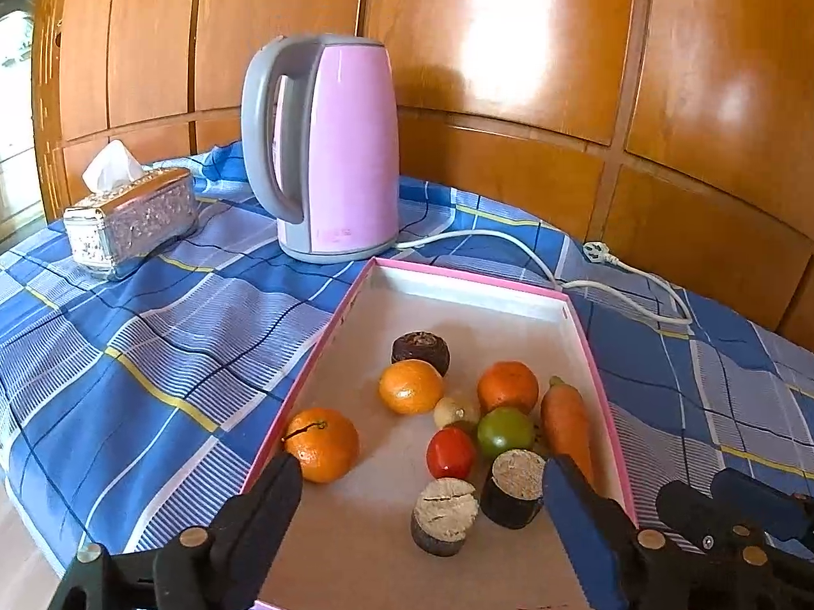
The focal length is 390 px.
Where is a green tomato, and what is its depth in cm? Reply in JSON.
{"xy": [504, 429], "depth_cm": 21.1}
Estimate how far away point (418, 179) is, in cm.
53.5
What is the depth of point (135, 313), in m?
0.296
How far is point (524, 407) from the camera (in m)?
0.232
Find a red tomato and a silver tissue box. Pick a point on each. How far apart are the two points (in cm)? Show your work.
Red tomato: at (450, 455), depth ≈ 20.0 cm
Silver tissue box: at (113, 230), depth ≈ 33.7 cm
Offset across the image ≈ 42.1 cm
Depth offset = 33.7 - 20.0 = 13.7 cm
Straight-line distance = sqrt(offset across the image^2 + depth offset^2) = sqrt(42.1^2 + 13.7^2) = 44.3 cm
